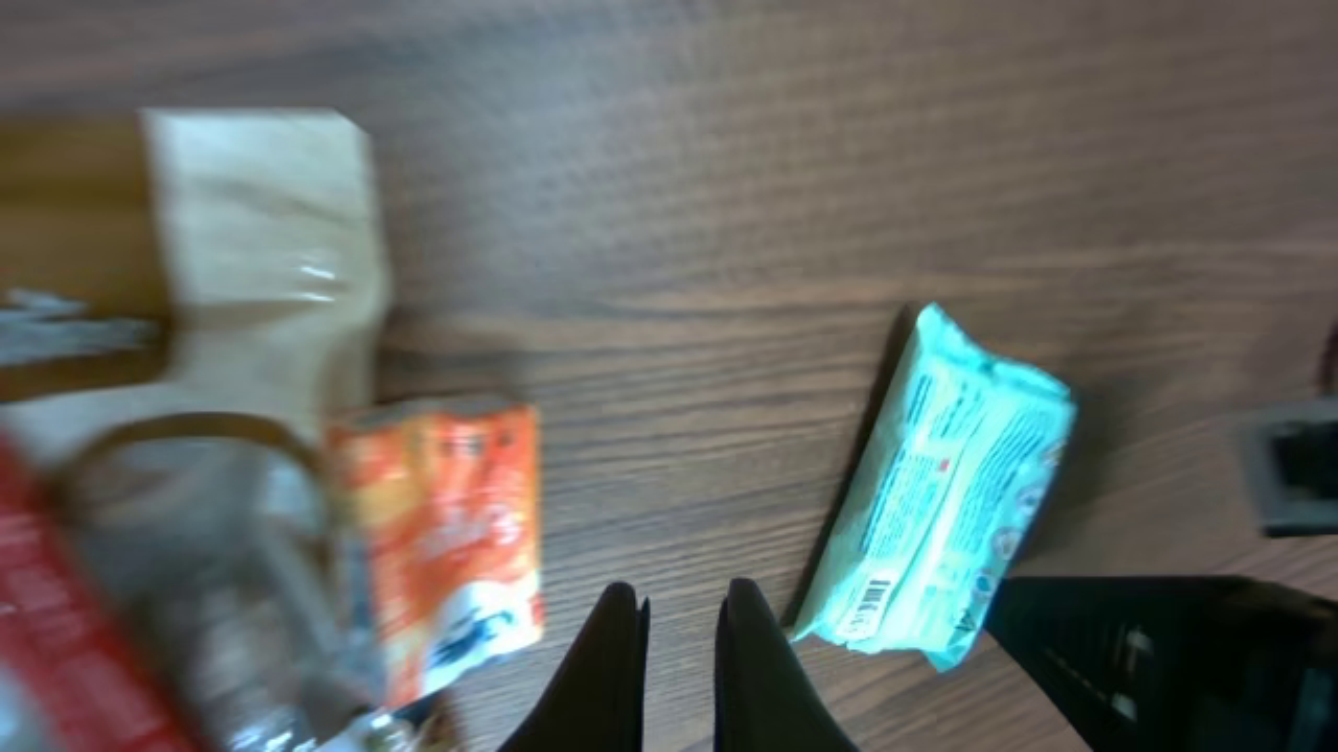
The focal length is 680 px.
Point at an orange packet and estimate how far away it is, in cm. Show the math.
Pixel: (440, 456)
Edge pixels: (366, 561), (537, 524)
Span in pixels = √((537 − 366)² + (561 − 524)²) = 175 px
True span ≈ 4.7 cm
Depth = focal length × true span / span in pixels = 680 × 4.7 / 175 = 18.3 cm
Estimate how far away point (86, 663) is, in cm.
14.6
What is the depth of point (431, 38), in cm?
17.5
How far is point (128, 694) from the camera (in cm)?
15.0
